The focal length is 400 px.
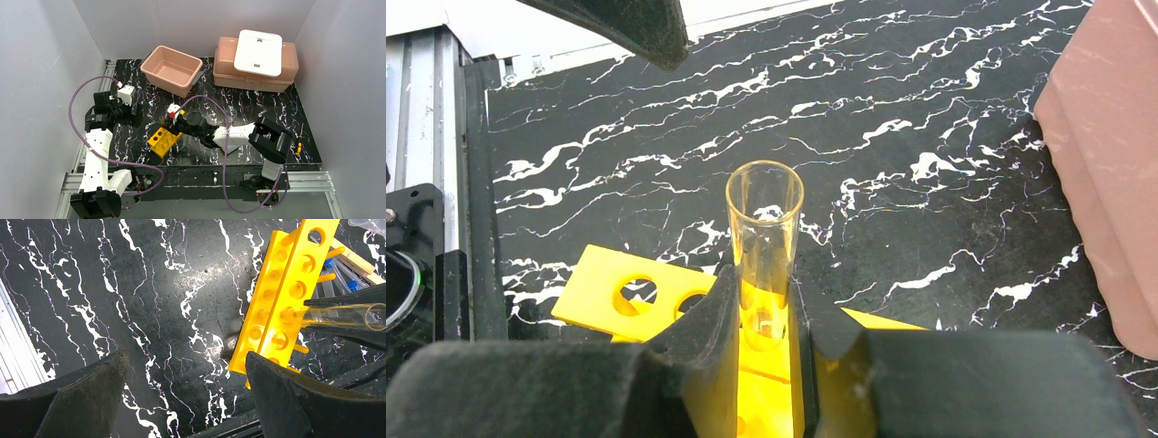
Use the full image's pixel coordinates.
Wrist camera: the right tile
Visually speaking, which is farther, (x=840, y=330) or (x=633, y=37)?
(x=633, y=37)

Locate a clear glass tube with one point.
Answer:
[764, 229]

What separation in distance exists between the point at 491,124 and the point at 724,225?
0.251 m

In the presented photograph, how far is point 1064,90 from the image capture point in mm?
329

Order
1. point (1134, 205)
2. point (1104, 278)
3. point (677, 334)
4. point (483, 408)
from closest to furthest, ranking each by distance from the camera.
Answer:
point (483, 408) → point (677, 334) → point (1134, 205) → point (1104, 278)

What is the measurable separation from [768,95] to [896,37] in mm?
174

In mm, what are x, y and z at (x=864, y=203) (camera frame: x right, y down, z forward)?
(76, -17, 328)

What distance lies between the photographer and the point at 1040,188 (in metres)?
0.338

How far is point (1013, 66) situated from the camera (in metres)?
0.422

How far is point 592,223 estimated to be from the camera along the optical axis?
31.4 cm

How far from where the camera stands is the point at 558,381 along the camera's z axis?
0.032 m

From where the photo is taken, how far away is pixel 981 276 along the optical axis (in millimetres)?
295

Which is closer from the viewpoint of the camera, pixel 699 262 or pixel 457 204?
pixel 699 262

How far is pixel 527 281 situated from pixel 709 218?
141 millimetres

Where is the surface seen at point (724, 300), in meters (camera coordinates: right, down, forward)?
(-0.013, 0.021, 0.107)

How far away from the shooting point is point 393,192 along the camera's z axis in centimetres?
32.4

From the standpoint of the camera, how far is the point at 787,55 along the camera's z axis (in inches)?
16.76

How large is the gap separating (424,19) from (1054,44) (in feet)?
2.273
